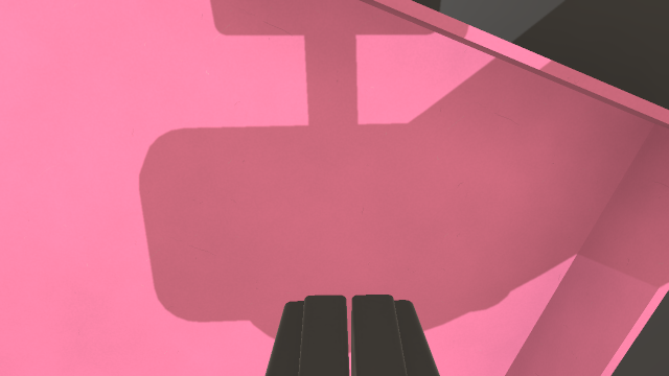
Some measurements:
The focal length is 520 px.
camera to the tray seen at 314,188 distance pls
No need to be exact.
184 mm.
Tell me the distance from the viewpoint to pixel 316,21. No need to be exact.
164 mm.
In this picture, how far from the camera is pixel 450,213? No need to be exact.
190 mm.
